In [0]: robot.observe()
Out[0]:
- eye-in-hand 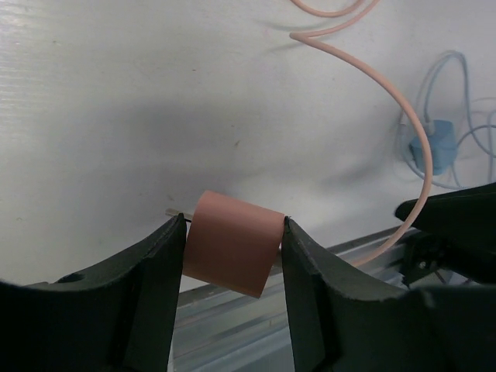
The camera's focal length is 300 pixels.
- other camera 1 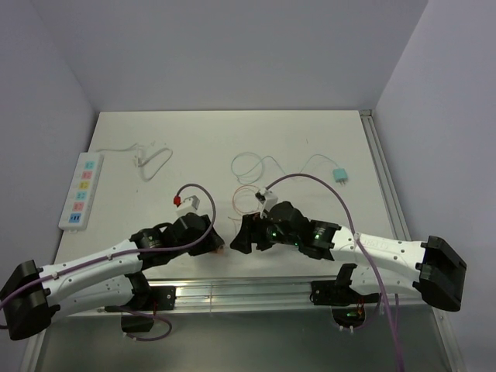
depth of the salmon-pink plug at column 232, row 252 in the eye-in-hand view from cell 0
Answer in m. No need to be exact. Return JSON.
{"result_m": 0.14}

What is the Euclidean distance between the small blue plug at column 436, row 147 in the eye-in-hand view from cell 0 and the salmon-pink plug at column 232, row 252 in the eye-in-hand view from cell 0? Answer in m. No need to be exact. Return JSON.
{"result_m": 0.27}

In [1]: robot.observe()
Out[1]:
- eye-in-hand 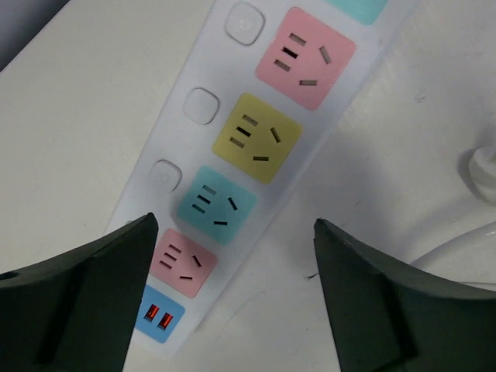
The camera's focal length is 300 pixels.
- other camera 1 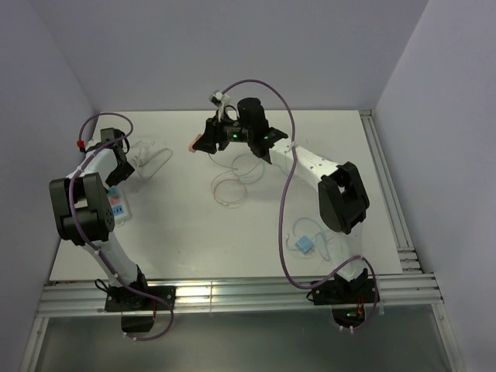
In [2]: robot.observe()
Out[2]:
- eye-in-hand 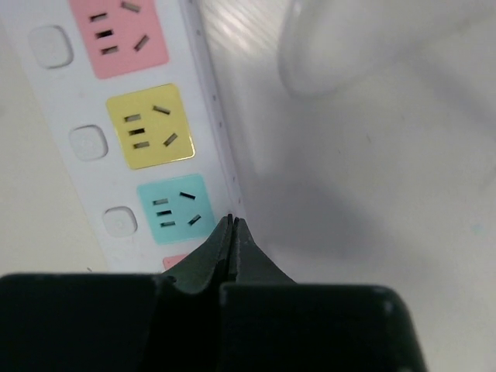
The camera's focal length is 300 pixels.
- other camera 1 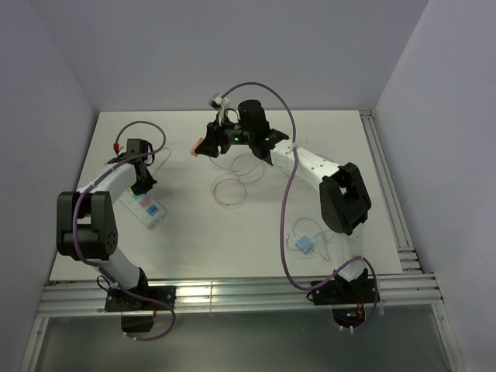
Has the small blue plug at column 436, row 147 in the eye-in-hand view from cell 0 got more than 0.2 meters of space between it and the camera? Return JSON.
{"result": true}

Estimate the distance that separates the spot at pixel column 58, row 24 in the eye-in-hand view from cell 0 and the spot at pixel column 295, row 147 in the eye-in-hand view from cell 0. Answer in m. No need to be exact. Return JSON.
{"result_m": 0.17}

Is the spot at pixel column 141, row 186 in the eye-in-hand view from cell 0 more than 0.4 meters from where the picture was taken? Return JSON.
{"result": false}

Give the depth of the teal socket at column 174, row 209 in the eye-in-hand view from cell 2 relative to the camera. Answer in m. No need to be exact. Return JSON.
{"result_m": 0.15}

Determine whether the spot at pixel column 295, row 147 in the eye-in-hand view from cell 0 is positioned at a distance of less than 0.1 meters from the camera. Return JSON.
{"result": false}

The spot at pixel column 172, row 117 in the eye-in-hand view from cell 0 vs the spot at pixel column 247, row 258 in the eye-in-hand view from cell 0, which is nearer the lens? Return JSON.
{"result": "spot at pixel column 247, row 258 in the eye-in-hand view from cell 0"}

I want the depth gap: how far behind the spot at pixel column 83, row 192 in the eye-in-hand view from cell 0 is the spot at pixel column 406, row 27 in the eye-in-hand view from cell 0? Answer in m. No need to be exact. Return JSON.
{"result_m": 0.10}

